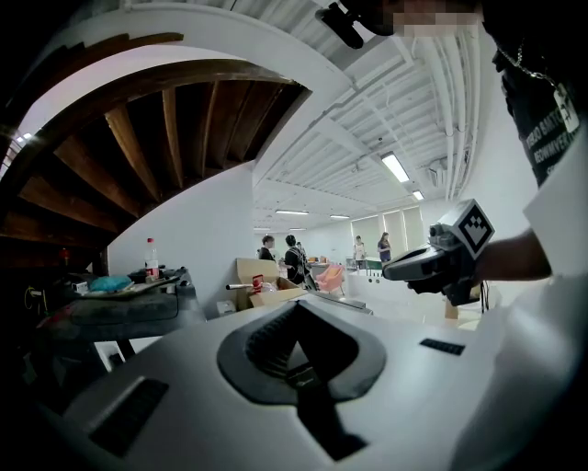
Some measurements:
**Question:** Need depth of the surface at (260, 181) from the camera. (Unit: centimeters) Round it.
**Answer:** The camera sees the surface at (260, 181) at a depth of 234 cm.

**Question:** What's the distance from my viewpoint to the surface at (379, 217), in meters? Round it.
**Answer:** In this image, the depth of the surface at (379, 217) is roughly 5.60 m.

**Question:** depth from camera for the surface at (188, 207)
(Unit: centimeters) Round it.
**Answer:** From the viewpoint of this photo, the surface at (188, 207) is 133 cm away.

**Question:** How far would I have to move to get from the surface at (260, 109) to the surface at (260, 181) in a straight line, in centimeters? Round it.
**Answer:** The straight-line distance between the surface at (260, 109) and the surface at (260, 181) is 144 cm.

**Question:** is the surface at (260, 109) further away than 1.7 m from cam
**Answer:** no

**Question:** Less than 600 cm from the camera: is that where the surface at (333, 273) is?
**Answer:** yes

